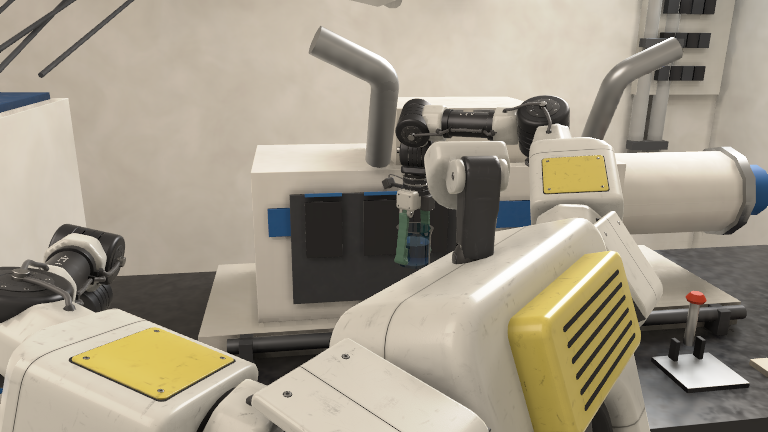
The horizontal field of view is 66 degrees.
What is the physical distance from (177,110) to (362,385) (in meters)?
3.643

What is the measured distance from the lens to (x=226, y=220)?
402.6 cm

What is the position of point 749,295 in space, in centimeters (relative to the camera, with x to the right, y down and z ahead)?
(130.5, 28.4, 211.9)

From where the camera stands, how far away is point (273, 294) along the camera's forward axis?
168.1 cm

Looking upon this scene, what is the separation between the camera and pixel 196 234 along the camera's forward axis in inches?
158.27

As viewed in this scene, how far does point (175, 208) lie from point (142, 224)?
0.242 m

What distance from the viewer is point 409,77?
155.38 inches

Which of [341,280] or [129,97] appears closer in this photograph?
[341,280]

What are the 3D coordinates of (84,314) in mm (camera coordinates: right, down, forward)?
(-293, 96, 581)

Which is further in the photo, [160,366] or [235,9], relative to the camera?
[235,9]

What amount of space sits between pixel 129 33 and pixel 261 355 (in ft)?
8.941

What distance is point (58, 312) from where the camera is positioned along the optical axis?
57.1 centimetres

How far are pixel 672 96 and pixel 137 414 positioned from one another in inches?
180.46

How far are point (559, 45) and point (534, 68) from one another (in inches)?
8.89

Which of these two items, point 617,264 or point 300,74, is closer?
point 617,264

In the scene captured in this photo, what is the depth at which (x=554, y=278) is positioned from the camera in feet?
2.126

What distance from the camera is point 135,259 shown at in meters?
4.002

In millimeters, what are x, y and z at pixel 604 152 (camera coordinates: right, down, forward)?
(387, -111, 1042)

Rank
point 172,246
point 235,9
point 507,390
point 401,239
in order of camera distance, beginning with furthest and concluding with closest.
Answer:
point 172,246, point 235,9, point 401,239, point 507,390

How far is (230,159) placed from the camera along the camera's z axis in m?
3.913

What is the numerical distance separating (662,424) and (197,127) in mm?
3230

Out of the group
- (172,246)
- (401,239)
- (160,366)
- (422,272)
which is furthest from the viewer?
(172,246)

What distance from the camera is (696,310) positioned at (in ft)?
5.278
